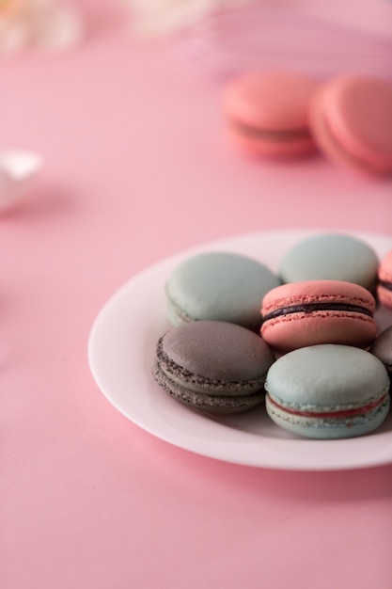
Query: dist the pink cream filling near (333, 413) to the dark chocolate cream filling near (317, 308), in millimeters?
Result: 44 mm
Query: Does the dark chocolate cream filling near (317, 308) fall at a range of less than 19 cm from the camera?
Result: no
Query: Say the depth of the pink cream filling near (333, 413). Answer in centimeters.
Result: 43.3 cm
